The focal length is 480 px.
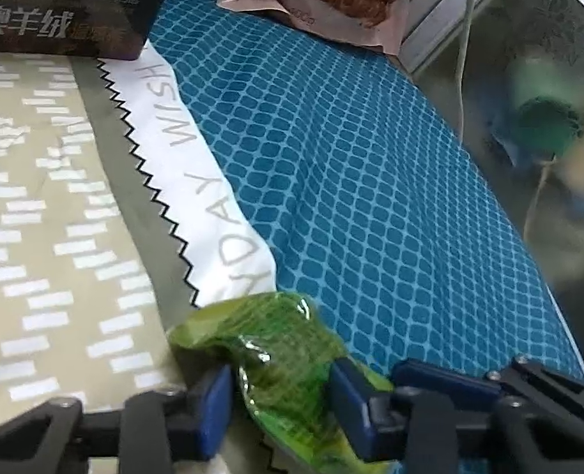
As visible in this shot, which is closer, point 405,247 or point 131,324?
point 131,324

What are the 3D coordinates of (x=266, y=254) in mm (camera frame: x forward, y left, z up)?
(204, 11, -7)

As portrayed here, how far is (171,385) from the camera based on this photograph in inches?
5.85

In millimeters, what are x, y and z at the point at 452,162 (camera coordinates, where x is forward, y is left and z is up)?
(408, -145, 68)

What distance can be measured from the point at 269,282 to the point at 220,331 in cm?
5.3

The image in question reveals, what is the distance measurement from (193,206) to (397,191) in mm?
151

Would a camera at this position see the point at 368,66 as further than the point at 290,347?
Yes

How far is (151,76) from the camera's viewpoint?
0.243 m

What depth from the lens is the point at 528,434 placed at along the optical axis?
0.243ft

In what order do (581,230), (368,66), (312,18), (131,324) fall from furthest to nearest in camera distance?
(581,230)
(368,66)
(312,18)
(131,324)

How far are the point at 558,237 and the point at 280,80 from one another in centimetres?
42.6

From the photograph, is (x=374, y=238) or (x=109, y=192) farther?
(x=374, y=238)

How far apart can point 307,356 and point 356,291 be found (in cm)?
9.8

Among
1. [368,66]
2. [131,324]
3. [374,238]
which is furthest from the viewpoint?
[368,66]

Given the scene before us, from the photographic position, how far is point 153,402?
0.309 ft

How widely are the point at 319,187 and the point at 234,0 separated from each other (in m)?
0.213

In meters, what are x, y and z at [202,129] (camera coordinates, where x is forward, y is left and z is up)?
(0.246, 0.048, 0.058)

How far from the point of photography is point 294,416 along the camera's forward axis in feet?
0.440

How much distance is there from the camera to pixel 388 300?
0.244 meters

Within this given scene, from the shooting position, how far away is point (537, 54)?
1.718 feet

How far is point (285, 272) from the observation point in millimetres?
211

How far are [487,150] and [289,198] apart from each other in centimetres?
45.5

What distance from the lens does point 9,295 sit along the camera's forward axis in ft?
0.436
